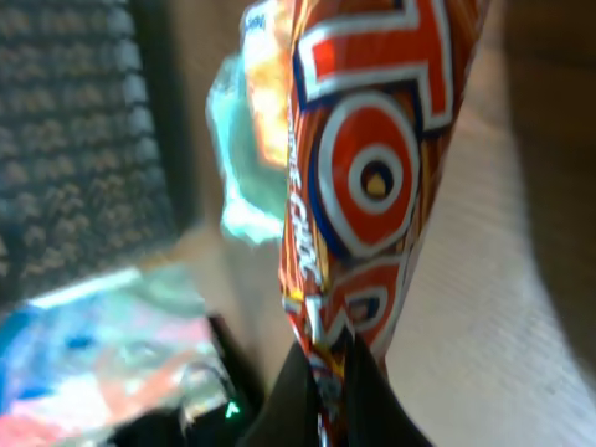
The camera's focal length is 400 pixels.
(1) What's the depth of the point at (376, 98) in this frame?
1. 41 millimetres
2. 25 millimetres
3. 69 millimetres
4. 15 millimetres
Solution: 3
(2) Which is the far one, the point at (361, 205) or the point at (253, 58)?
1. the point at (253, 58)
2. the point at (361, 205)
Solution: 1
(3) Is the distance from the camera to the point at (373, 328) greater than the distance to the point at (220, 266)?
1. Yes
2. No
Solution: 2
